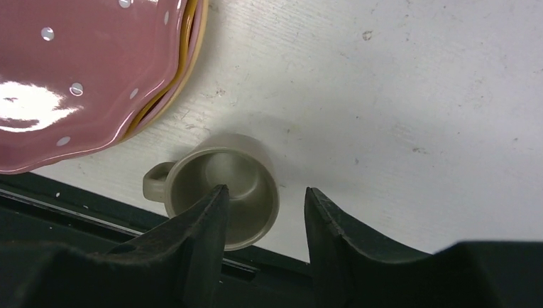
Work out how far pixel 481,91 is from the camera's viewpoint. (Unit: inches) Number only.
8.4
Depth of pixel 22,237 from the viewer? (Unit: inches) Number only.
9.7
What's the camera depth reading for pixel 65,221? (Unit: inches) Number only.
9.7
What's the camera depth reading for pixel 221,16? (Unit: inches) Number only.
7.8
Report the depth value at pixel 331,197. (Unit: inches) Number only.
9.3
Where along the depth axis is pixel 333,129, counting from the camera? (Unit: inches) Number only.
8.7
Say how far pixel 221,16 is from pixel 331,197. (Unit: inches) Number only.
5.9
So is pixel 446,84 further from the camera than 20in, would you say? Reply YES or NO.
NO.
